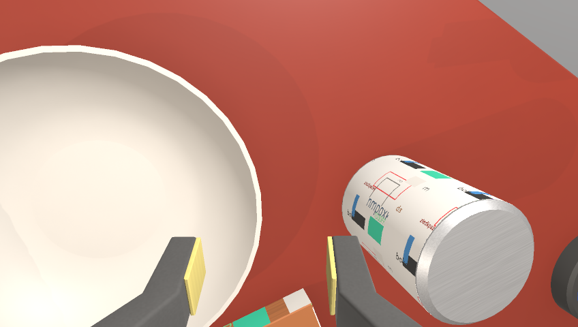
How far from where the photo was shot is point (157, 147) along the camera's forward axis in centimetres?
26.9

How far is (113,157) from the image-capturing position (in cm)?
26.5

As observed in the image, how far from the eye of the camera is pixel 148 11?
0.25 m

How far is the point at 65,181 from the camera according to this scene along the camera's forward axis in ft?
0.85

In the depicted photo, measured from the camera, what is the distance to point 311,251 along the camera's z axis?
323 mm

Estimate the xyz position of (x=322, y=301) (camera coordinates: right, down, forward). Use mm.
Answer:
(27, 109, 337)

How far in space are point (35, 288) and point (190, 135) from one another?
13.4 cm

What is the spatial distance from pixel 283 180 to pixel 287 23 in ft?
0.35

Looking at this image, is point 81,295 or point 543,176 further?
point 543,176

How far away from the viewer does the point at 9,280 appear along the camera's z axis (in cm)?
25.5

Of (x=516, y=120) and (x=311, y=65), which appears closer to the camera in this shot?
(x=311, y=65)

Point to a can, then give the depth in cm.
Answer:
(439, 238), 21.5 cm

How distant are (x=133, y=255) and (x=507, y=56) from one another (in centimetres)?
30.9

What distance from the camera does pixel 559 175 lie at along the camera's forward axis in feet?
1.22

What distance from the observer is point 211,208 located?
0.28 m

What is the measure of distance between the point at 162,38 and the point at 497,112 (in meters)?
0.26

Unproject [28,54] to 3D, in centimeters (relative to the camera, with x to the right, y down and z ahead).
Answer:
(-12.3, -5.1, 20.2)

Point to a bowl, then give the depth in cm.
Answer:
(114,186), 26.9 cm
